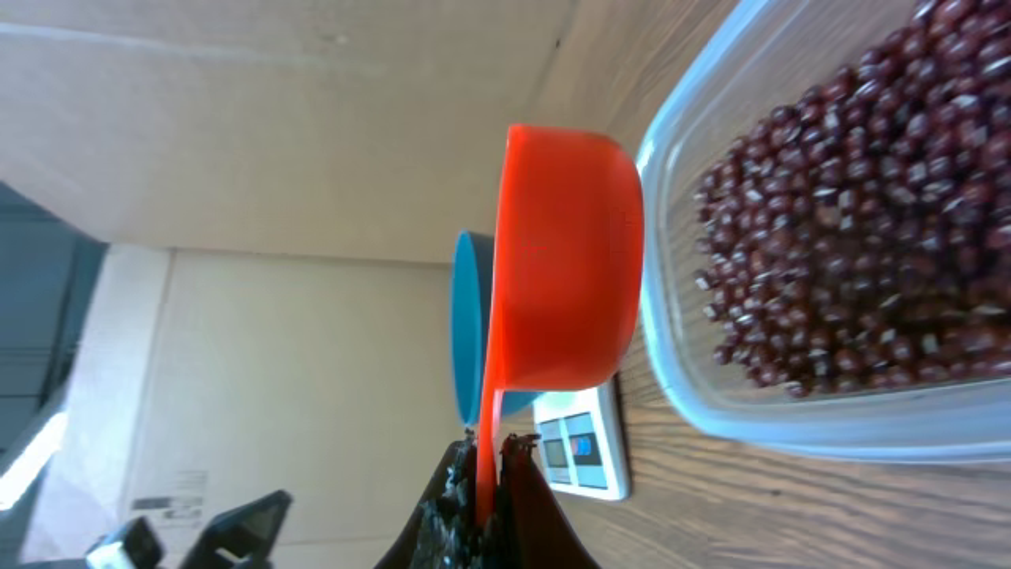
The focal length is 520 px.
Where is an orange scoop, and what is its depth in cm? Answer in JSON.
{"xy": [571, 192], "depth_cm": 9.8}
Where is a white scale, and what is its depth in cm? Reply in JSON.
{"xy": [577, 421], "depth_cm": 40.1}
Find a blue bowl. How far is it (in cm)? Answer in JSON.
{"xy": [476, 245], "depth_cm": 39.3}
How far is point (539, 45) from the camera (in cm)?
53.5
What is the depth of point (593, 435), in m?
0.376
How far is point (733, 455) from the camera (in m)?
0.253
